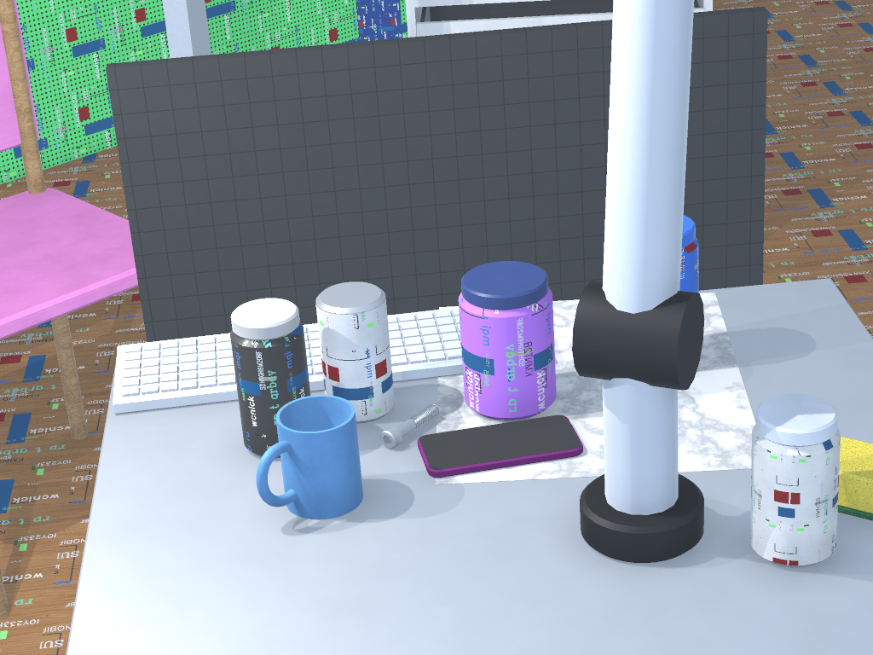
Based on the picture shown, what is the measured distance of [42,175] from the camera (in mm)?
2886

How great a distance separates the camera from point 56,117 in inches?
169.92

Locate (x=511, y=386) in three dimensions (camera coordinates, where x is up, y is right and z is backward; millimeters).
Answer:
(-55, 70, -1655)

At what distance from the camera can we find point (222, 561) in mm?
1492

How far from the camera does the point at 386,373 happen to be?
168.4 cm

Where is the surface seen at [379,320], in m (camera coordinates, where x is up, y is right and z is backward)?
(0.007, -0.053, -1.656)

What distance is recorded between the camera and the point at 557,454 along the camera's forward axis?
1603 millimetres

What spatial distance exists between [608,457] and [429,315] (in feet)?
1.476

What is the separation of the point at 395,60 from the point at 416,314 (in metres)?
0.387

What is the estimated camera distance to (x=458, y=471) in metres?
1.590

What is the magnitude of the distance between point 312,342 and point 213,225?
1.359 feet

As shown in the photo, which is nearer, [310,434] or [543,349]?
[310,434]

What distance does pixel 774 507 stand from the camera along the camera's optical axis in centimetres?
140.6

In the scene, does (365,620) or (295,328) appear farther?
(295,328)

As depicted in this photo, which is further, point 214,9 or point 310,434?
point 214,9

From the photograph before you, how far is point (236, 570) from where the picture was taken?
147.9cm

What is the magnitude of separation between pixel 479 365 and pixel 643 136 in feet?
1.256
